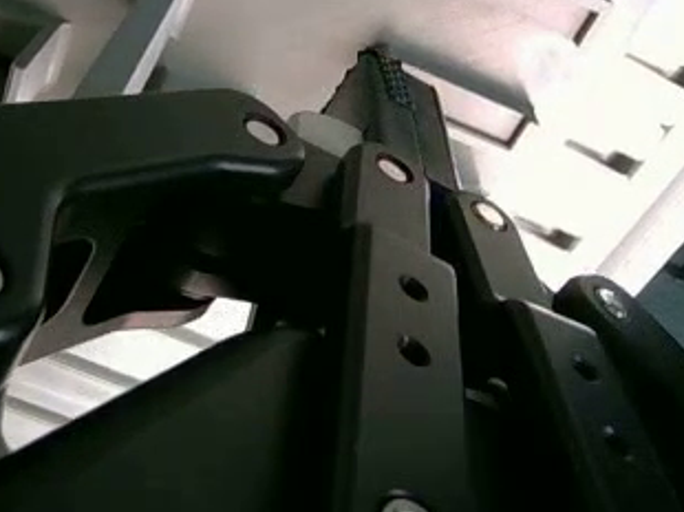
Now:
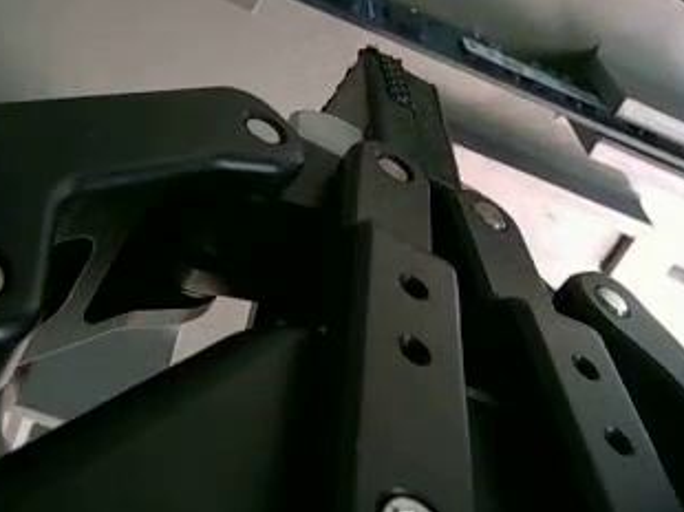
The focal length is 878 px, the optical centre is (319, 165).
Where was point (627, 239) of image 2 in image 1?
[592, 14]
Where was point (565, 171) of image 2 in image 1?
out of view
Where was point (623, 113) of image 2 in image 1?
out of view
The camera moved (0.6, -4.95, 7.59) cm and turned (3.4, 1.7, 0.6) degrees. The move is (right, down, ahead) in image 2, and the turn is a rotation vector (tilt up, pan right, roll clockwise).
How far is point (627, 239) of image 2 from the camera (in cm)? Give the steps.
In image 1: (592, 14)
Lens distortion: small
With the camera's turn undone = (592, 14) rotated by (-3.4, -1.7, -0.6) degrees = (560, 66)
Parallax in y = 66 - 239 = -173 px
Pixels from centre = 66 - 165 = -99 px
Depth = (focal length · move down - pixels from centre · move ahead) / parallax = (878 · (-4.95) - (-99) · 7.59) / (-173) = (-4346.1 - (-751.41)) / (-173) = -3594.69 / (-173) = 20.8 cm
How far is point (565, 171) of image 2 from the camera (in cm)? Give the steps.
In image 1: out of view, so can't triangulate
Depth ≈ 20.8 cm
